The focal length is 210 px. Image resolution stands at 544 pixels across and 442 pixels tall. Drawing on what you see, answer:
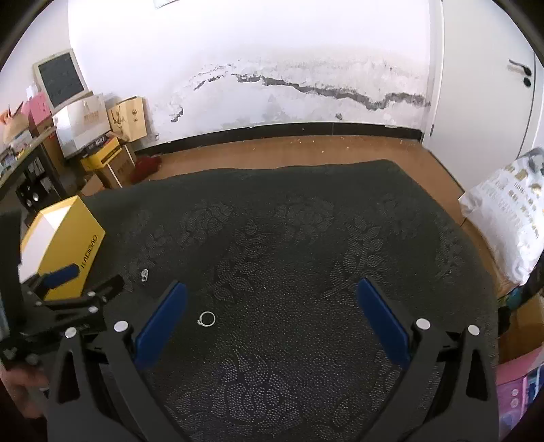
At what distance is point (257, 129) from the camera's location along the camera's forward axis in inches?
56.71

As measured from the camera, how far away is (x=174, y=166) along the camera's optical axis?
1392mm

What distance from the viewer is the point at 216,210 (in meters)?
0.343

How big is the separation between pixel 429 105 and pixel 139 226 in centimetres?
191.1

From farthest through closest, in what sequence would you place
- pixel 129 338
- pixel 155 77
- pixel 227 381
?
pixel 155 77
pixel 227 381
pixel 129 338

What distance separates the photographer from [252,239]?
29.4 centimetres

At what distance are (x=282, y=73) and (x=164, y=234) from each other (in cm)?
132.9

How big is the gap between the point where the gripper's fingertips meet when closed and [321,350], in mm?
122

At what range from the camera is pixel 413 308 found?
0.196 meters

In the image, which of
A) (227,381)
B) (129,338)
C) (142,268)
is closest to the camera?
(129,338)

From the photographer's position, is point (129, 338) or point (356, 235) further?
point (356, 235)

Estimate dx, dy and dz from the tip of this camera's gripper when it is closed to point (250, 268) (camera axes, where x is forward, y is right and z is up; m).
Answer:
(0.133, -0.030, -0.022)

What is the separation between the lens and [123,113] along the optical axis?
43.26 inches

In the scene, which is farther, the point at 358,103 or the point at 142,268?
the point at 358,103

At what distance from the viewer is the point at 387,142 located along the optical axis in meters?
1.363

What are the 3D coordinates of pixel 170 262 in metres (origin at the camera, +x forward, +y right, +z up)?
(0.277, -0.151, -0.059)

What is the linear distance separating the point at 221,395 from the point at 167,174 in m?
1.463

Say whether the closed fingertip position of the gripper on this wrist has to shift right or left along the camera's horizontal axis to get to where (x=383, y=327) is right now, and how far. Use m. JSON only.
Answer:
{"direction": "right", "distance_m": 0.049}

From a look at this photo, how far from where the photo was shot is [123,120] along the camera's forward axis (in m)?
1.137

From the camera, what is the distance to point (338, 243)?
0.276 metres

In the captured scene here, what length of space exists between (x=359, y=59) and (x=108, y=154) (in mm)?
1831

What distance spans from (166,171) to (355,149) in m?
1.356

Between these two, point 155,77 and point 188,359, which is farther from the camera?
point 155,77

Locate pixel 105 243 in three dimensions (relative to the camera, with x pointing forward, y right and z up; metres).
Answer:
(0.316, -0.337, -0.042)

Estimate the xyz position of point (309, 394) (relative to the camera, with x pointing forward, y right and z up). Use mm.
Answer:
(153, 36, -170)

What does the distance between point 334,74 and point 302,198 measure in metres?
1.297

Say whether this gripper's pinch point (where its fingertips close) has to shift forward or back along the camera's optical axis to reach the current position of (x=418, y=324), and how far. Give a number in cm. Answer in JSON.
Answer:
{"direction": "back", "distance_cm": 6.7}
